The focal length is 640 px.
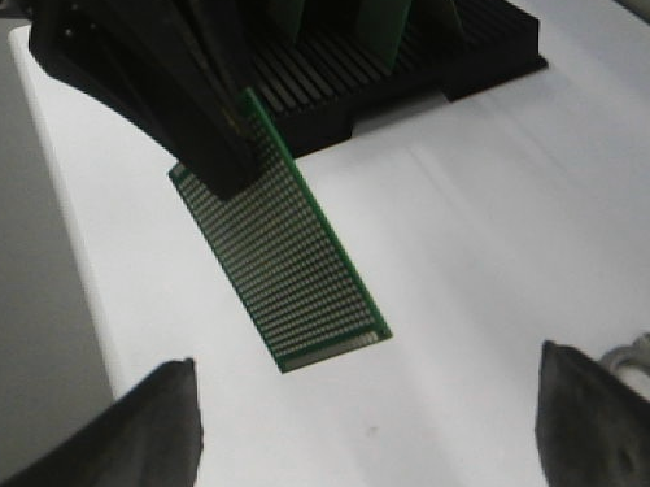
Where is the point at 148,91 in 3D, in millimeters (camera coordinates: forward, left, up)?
(184, 50, 43)

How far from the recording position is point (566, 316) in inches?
14.41

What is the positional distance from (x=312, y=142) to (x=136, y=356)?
0.615 ft

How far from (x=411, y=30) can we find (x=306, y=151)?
0.130m

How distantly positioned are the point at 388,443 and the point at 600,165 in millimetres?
251

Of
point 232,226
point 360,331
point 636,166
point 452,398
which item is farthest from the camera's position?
point 636,166

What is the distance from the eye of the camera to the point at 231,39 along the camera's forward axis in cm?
18.5

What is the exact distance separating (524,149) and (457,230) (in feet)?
0.304

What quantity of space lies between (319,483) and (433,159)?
23.5 centimetres

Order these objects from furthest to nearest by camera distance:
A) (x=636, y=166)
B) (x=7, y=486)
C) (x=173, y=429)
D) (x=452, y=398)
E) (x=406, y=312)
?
(x=636, y=166) → (x=406, y=312) → (x=452, y=398) → (x=173, y=429) → (x=7, y=486)

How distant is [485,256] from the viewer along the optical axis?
1.296 ft

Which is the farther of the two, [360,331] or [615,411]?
[360,331]

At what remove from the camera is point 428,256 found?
39.7 cm

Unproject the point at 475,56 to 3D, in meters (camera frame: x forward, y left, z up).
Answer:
(0.472, -0.113, 0.140)

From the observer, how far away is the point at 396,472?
315 mm

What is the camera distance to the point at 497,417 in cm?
33.0

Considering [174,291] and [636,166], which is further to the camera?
[636,166]

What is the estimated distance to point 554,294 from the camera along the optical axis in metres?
0.375

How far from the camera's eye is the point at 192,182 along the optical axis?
214 mm

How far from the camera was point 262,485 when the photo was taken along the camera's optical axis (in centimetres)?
31.5

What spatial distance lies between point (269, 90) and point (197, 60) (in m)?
0.280

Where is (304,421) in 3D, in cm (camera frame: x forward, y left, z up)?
(33.4, 1.1, -9.2)

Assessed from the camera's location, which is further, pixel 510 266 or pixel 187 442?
pixel 510 266
